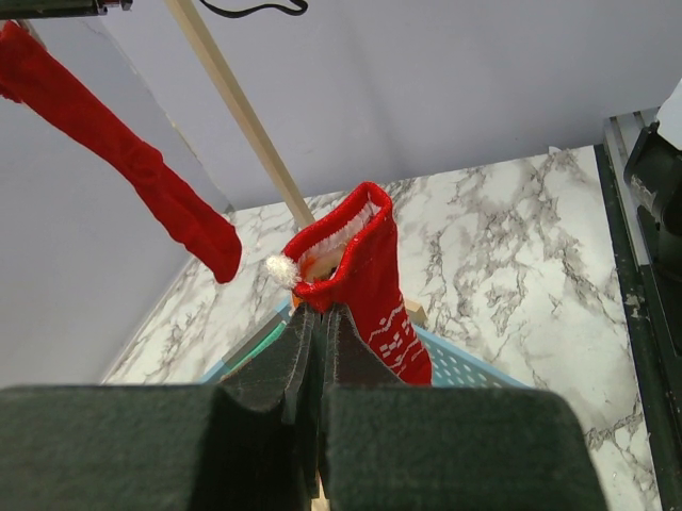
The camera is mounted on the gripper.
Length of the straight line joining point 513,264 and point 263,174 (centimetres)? 56.4 centimetres
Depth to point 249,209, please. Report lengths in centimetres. 90.2 centimetres
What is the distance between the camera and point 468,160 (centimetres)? 72.4 centimetres
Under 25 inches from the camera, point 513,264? Yes
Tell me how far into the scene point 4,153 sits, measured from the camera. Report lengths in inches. 23.0 inches
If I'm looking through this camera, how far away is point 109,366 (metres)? 0.686 metres
